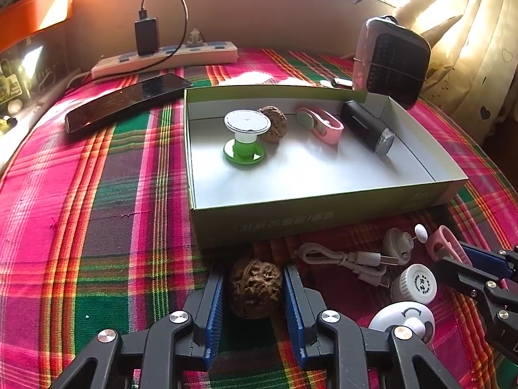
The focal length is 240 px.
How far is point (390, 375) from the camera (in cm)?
5.4
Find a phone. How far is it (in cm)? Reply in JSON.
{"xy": [151, 92], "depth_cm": 24.6}
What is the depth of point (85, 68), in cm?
40.4
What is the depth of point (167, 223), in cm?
14.9
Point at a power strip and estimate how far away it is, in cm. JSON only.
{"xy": [212, 53], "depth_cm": 33.8}
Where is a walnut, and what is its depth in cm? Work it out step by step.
Pixel: (256, 281)
Edges: (230, 285), (281, 292)
Size in the image = sqrt((281 - 230)^2 + (292 - 285)^2) = 51 px
Physical size ≈ 2.4 cm
Distance = focal length * physical size / size in the image = 240 * 2.4 / 51 = 11.3 cm
